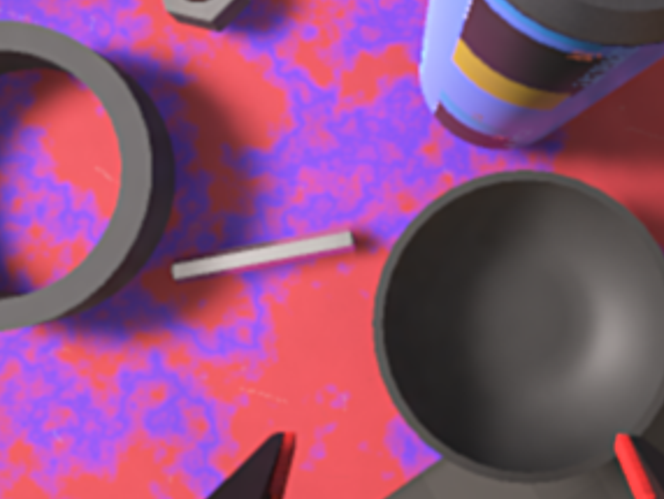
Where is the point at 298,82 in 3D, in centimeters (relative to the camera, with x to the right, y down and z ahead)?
(-1.1, -5.8, 23.5)

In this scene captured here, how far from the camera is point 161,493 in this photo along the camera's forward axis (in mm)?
242

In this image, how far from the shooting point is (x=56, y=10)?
242 millimetres

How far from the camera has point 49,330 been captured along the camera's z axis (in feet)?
0.801

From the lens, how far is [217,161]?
238 mm

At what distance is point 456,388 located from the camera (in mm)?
225

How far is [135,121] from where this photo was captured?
21.6 cm

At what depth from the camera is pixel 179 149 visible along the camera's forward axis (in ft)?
0.785

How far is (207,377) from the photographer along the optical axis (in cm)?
24.0

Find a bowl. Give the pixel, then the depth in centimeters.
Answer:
(525, 326), 22.6 centimeters
